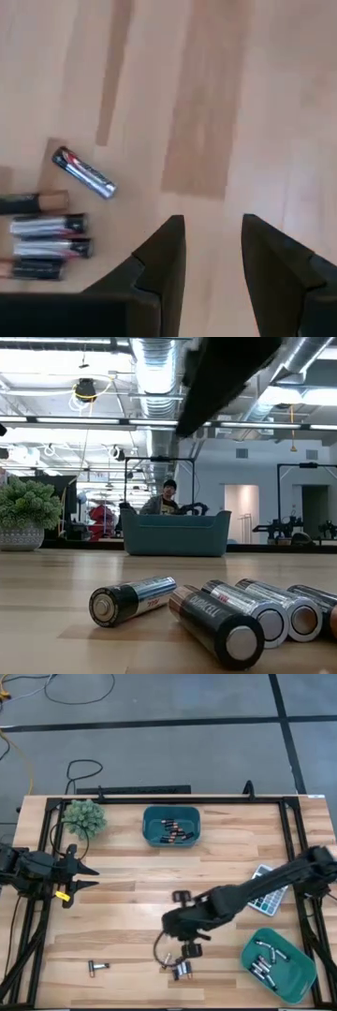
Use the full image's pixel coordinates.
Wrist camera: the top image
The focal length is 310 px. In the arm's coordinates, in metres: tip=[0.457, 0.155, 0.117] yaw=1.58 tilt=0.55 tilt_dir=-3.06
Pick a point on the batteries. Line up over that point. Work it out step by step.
Batteries: at (45, 227)
Spot straight below the gripper: (202, 233)
Error right in the picture ≈ -0.107 m
Error up in the picture ≈ 0.003 m
Picture right, in the arm's axes = (cos(yaw), sin(yaw)) = (cos(1.58), sin(1.58)) = (-0.009, 1.000)
Picture up, in the arm's axes = (-sin(yaw), cos(yaw)) = (-1.000, -0.009)
Move = error right × picture right + error up × picture up = -0.107 × (-0.009, 1.000) + 0.003 × (-1.000, -0.009) = (-0.002, -0.107) m
Target = tip + move = (0.457, 0.155) + (-0.002, -0.107) = (0.455, 0.048) m
Distance to move = √((-0.002)² + (-0.107)²) = 0.107 m
Lined up already (within 0.02 m)? 0.107 ≥ 0.02, so no
